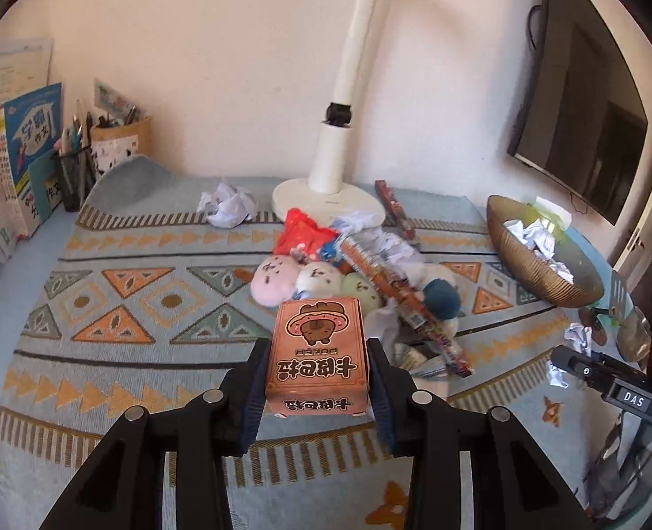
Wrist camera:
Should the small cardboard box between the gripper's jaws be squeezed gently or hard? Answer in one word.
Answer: Gently
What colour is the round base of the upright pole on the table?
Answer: The base is white.
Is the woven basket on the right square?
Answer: No, it's rounded.
I need to know which of the patterned tablecloth at 142,316 and the orange card box at 318,358 is farther from the camera.
Answer: the patterned tablecloth
Which of the spot at pixel 160,248 or the spot at pixel 362,337 is the shorter distance from the camera?
Answer: the spot at pixel 362,337
